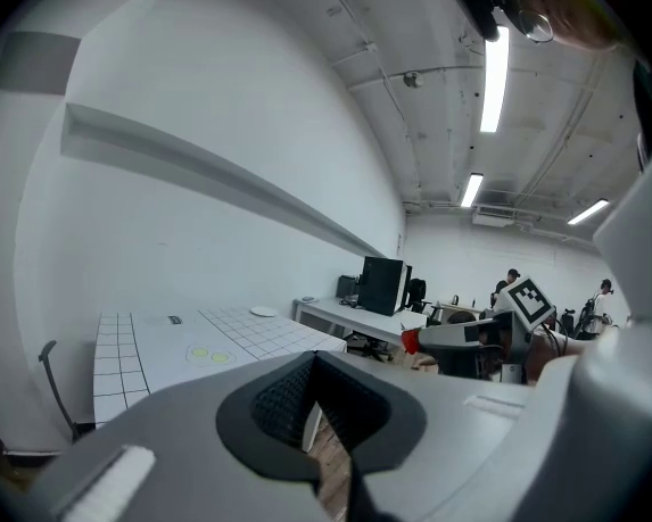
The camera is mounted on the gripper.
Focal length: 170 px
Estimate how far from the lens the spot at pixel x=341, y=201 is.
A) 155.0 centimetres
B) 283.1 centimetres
A
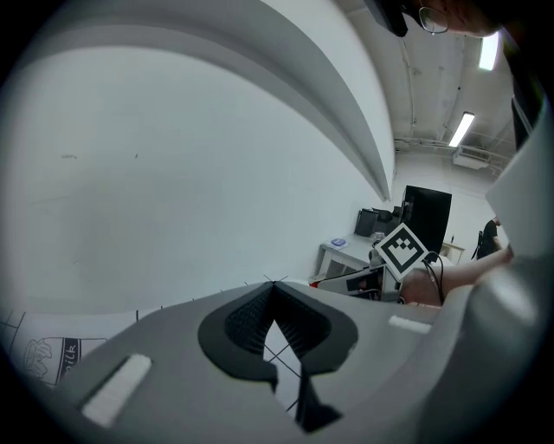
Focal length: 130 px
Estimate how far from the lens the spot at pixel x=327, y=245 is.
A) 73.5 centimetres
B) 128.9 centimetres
A
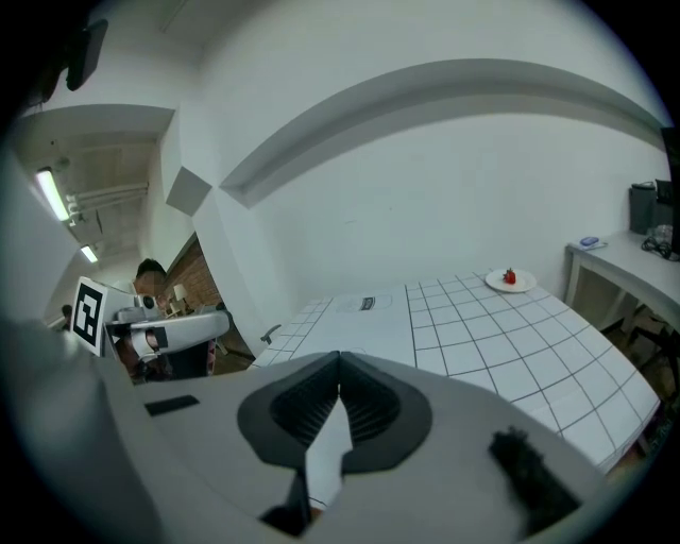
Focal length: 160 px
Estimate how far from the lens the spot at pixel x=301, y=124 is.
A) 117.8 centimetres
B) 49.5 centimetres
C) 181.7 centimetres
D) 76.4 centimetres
B
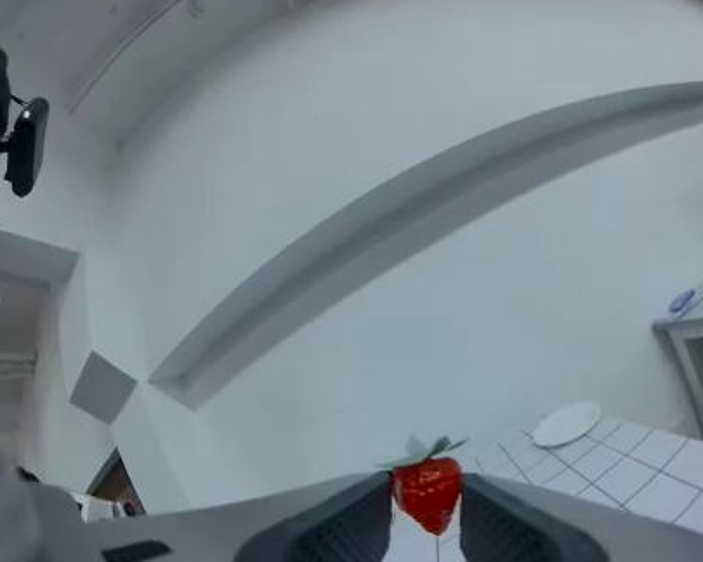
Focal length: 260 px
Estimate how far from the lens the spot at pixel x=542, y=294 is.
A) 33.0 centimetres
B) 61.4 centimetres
B
